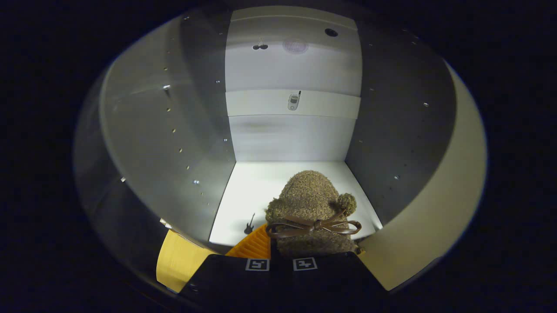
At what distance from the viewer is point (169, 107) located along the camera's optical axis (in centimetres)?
12.0

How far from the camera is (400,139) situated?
17.6cm

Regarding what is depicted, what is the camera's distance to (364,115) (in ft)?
0.94

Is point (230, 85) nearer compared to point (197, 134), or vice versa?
point (197, 134)

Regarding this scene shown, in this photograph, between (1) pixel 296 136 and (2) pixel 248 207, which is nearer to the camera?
(2) pixel 248 207

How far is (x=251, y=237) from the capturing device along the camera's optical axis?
0.343 feet

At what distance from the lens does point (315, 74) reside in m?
0.27

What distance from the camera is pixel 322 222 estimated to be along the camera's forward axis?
99 millimetres

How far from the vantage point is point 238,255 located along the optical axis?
77mm

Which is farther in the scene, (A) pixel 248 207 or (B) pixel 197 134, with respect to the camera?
(A) pixel 248 207

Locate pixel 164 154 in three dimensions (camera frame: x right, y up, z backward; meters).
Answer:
(-0.135, 0.011, -0.124)

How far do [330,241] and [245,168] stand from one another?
1.098ft

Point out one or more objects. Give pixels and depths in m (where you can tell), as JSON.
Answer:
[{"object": "cherry sticker", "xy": [261, 46]}, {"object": "small phone sticker", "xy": [294, 101], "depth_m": 0.310}, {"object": "guitar sticker", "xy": [249, 226], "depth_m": 0.228}]

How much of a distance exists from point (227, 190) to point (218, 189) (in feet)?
0.11

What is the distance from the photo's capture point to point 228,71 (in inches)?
10.10

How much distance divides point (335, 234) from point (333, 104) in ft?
1.08

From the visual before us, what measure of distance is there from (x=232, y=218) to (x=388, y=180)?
31.0 centimetres

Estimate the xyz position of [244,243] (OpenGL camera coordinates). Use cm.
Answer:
(-3.0, -7.5, -9.5)
